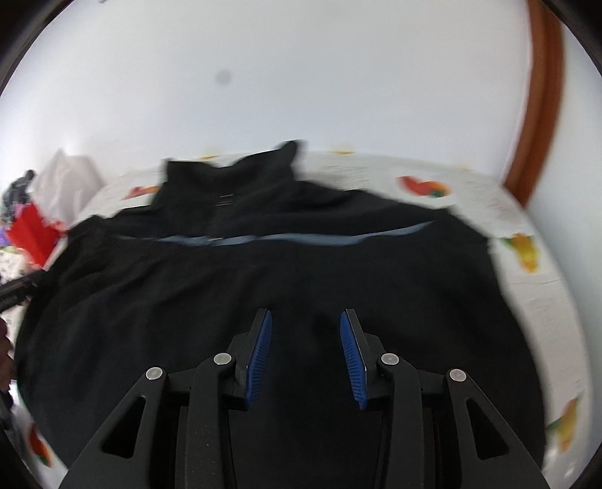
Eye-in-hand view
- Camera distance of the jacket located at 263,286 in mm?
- 173 mm
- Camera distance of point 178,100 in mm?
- 283 mm
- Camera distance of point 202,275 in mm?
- 181 mm
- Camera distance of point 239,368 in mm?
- 70 mm
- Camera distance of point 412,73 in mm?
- 223 mm
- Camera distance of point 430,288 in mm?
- 164 mm
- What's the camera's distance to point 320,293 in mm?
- 167 mm
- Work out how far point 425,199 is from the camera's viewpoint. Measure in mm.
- 269 mm
